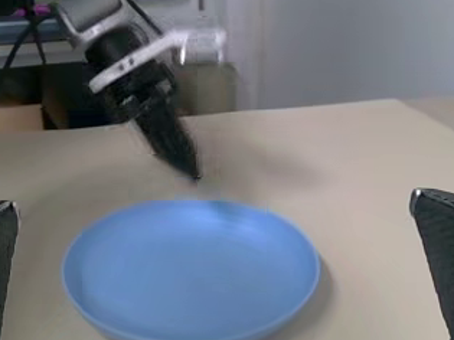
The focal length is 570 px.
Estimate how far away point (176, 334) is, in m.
0.34
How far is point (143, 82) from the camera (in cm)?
44.4
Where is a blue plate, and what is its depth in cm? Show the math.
Location: (169, 277)
Edge pixels: (64, 278), (317, 278)
Apparent span = 317 - 64 = 253 px
True span ~ 16.7 cm
Depth = focal length * true span / apparent span = 570 * 16.7 / 253 = 37.6 cm
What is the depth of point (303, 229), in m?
0.44
